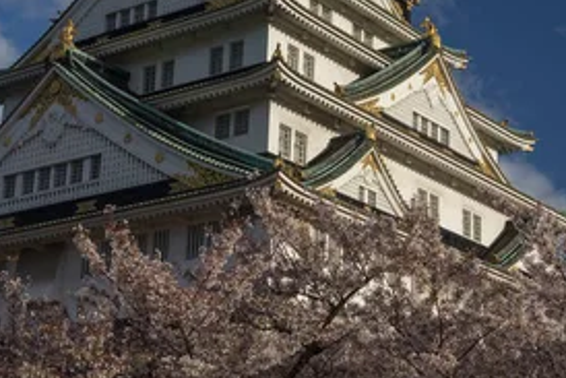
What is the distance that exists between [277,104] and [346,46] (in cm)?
484

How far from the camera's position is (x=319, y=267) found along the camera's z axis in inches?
509

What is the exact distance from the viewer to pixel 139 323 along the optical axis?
13444 millimetres

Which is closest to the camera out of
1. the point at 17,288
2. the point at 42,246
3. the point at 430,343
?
the point at 430,343

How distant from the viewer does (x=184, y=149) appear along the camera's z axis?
33.0 meters

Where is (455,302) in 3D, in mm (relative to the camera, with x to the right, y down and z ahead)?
(1852, 1223, 12680)

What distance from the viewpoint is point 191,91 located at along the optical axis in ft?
122

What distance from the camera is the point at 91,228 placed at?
3372 cm

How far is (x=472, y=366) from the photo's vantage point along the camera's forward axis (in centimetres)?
1208

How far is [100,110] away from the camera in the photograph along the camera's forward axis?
36.2 m

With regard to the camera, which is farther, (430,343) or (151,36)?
(151,36)

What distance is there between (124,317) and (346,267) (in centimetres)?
291

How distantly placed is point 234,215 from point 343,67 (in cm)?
1329

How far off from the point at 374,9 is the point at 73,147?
1288 centimetres

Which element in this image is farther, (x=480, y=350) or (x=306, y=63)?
(x=306, y=63)

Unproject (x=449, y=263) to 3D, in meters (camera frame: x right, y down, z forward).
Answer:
(1.77, 0.79, 12.57)

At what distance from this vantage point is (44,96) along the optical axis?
37922mm

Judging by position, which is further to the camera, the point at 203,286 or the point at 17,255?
the point at 17,255

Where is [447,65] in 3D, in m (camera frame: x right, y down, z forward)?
(5.98, -4.52, 42.86)

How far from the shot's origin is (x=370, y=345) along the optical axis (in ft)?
41.2

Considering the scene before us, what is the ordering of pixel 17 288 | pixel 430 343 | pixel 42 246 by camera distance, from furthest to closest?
pixel 42 246
pixel 17 288
pixel 430 343

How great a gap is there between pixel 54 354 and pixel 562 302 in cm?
571

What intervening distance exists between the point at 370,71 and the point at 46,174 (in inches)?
460
